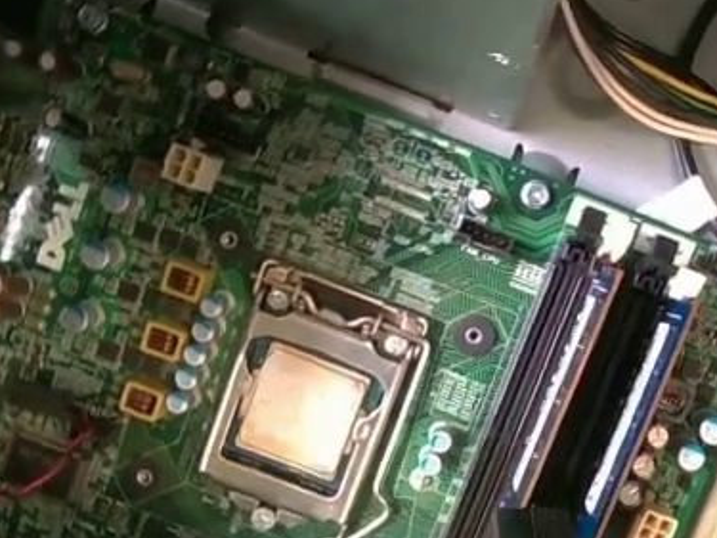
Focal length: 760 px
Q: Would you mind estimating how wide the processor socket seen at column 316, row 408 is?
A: I'd estimate 4.9 centimeters.
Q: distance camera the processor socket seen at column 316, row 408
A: 21.5 centimeters.
